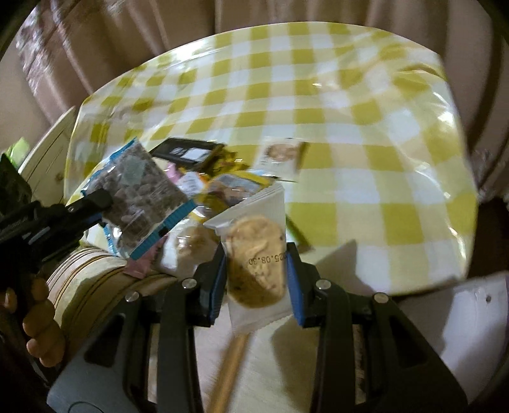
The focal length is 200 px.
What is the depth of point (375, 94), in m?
0.28
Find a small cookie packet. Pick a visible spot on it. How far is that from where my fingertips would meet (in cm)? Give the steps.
Where the fingertips would meet: at (259, 251), depth ≈ 12.9 cm
Small cookie packet: at (276, 159), depth ≈ 25.9 cm
Forward = object depth − fingertip depth = 25.9 − 12.9 = 13.0 cm
Right of the fingertips ≈ 2.5 cm
Down from the fingertips ≈ -8.8 cm
Total distance = √(forward² + right² + down²) = √(13.0² + 2.5² + (-8.8)²) = 15.9 cm
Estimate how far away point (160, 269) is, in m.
0.21
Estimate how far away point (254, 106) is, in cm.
38.3
